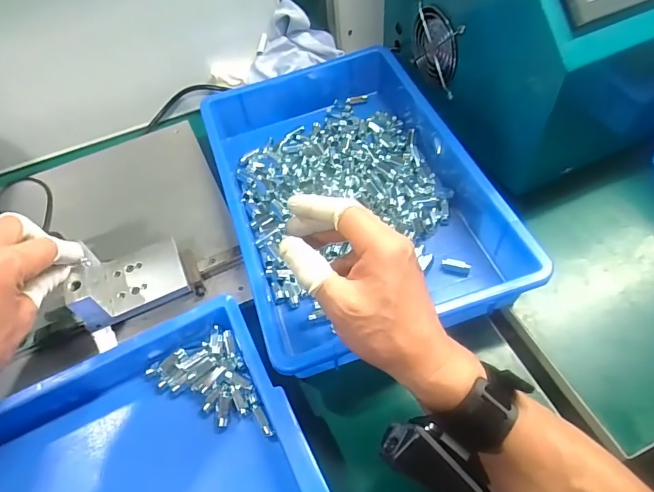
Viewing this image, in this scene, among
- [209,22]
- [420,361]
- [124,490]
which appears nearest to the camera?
[420,361]

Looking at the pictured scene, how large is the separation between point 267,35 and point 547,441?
0.540 metres

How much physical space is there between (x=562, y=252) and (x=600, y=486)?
0.231 metres

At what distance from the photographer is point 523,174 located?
44.7cm

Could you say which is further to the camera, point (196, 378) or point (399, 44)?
point (399, 44)

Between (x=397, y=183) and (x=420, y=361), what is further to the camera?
(x=397, y=183)

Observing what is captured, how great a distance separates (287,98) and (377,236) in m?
0.359

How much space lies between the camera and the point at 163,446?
1.212 feet

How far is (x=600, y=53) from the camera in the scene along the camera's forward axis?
14.43 inches

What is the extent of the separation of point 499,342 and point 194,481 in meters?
0.283

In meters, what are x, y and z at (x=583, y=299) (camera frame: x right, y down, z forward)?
(0.240, 0.050, 0.422)

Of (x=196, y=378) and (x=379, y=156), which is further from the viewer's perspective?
(x=379, y=156)

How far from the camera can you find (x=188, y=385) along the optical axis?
0.389m

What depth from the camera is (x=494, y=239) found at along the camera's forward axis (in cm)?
42.9

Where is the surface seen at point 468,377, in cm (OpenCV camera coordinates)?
(9.2, 8.5, 29.0)

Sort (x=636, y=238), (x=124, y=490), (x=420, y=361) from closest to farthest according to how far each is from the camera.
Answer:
(x=420, y=361) < (x=124, y=490) < (x=636, y=238)

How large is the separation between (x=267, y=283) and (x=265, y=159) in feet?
0.542

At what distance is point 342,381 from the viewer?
0.393 meters

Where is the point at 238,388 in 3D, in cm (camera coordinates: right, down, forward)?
(-7.6, 12.2, 38.3)

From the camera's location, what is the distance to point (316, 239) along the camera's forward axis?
0.358 m

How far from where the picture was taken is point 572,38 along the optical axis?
0.354 metres

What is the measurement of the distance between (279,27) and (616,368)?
0.530m

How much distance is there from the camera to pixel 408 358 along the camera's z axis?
28.6 centimetres
